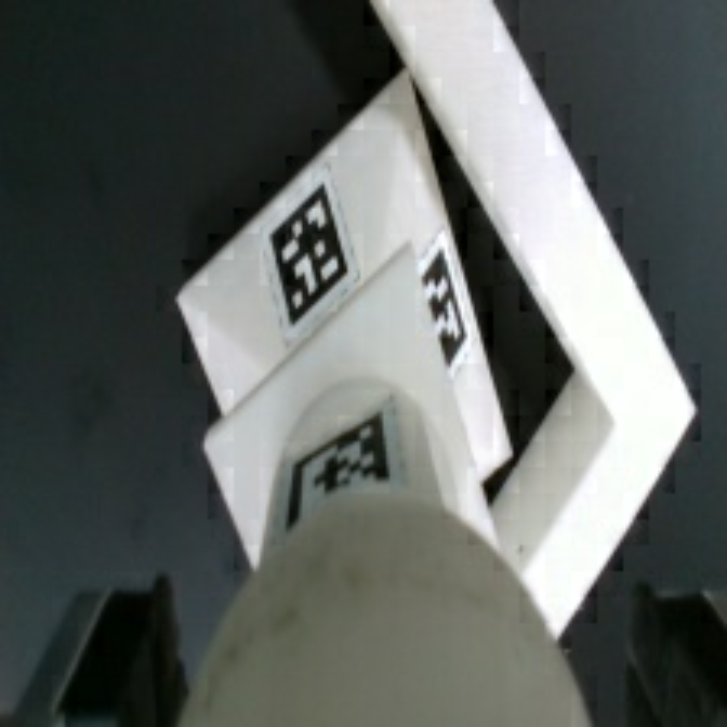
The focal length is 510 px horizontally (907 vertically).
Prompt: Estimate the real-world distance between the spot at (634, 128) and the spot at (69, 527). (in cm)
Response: 21.7

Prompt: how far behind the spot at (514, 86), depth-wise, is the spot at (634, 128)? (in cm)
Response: 3.6

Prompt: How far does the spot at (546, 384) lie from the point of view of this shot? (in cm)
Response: 19.2

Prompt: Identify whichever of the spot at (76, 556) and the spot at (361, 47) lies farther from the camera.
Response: spot at (76, 556)

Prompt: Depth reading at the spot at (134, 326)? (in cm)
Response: 17.8

